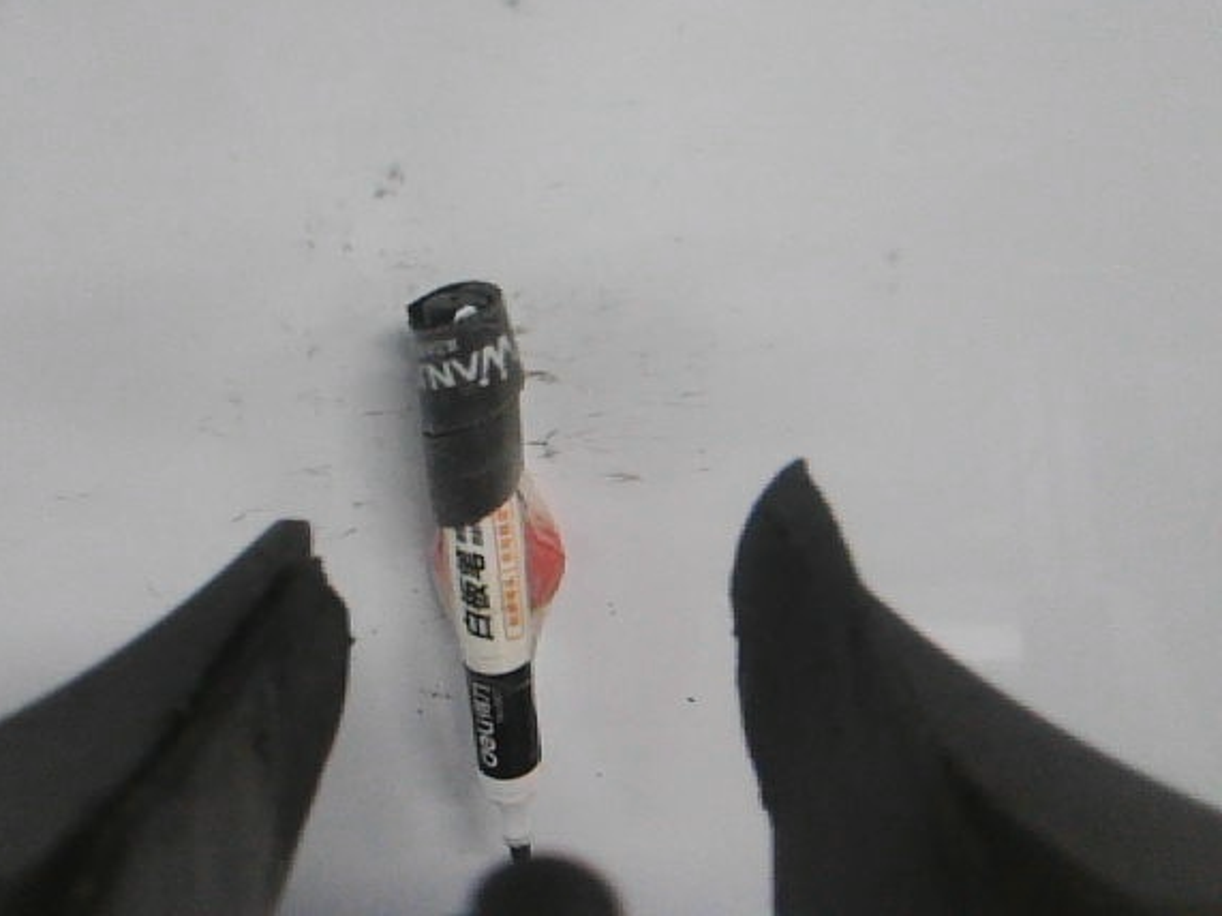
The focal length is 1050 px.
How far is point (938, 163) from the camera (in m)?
0.209
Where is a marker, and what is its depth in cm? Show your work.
Location: (476, 574)
Endpoints: (459, 282), (530, 776)
Size in the image = √((530 − 459)² + (776 − 282)²) = 499 px
Actual size ≈ 11.0 cm
Distance = focal length × actual size ÷ size in the image = 1050 × 11.0 ÷ 499 = 23.1 cm
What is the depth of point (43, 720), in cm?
7.7
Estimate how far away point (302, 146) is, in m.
0.211
